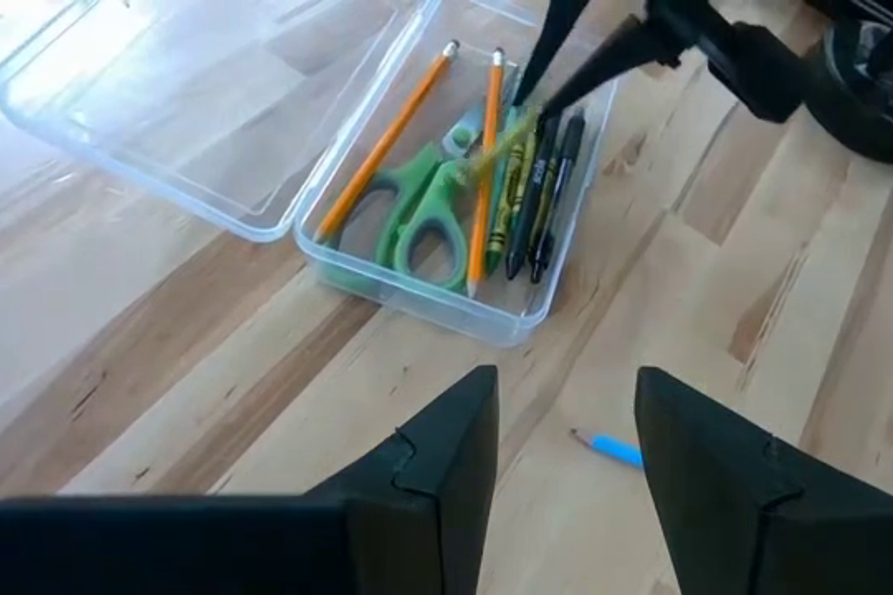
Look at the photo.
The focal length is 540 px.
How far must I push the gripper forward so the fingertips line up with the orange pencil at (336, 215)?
0.169 metres
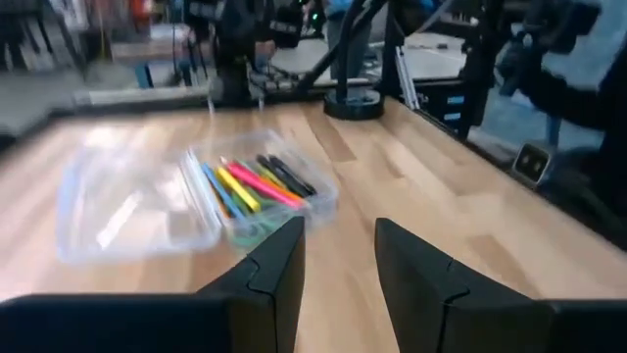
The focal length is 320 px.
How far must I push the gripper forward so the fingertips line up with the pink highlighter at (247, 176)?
0.290 metres
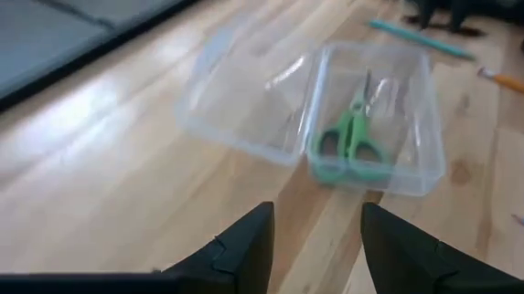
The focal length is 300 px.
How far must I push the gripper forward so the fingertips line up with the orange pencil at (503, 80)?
0.328 metres
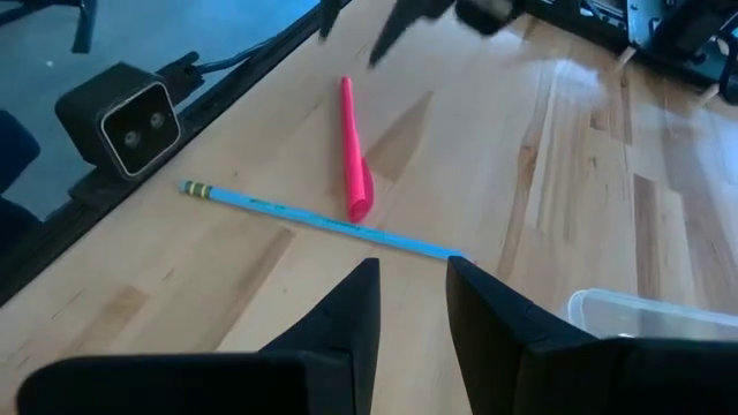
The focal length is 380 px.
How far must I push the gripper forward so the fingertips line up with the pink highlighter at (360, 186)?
0.137 metres
